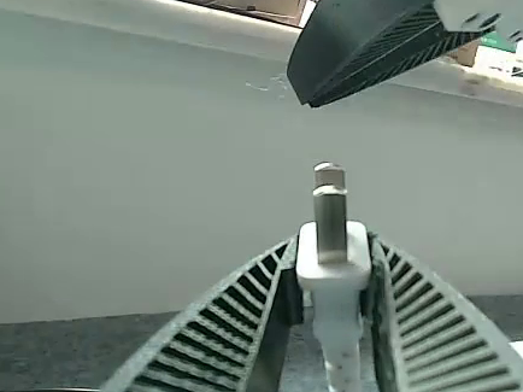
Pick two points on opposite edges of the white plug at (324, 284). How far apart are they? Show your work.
Actual span ≈ 1.4 cm
Endpoints: (300, 284), (366, 284)
Span in the image = 366 − 300 = 66 px
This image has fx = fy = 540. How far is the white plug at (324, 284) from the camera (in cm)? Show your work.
Distance from the camera = focal length × actual span ÷ span in the image = 540 × 1.4 ÷ 66 = 11.5 cm
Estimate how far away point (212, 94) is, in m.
0.454
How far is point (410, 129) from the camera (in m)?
0.550
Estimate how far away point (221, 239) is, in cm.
49.2
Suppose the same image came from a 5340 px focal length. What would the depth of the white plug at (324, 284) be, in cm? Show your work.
Distance from the camera = focal length × actual span ÷ span in the image = 5340 × 1.4 ÷ 66 = 113.3 cm
